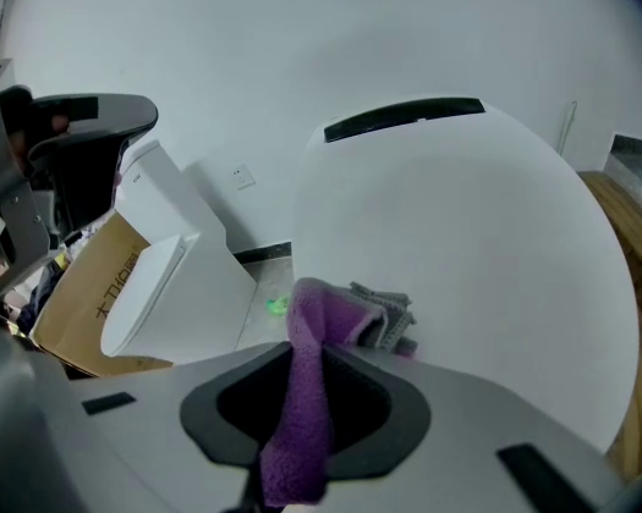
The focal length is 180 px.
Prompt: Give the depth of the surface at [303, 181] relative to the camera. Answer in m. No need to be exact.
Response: About 0.26 metres.

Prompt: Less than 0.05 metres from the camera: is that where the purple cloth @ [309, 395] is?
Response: no

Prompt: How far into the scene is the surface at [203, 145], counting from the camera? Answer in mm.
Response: The depth is 513 millimetres.

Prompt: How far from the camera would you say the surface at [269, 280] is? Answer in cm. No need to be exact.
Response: It's about 85 centimetres away.

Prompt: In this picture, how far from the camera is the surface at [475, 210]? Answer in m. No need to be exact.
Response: Roughly 0.15 metres.

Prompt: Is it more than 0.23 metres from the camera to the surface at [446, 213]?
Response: no

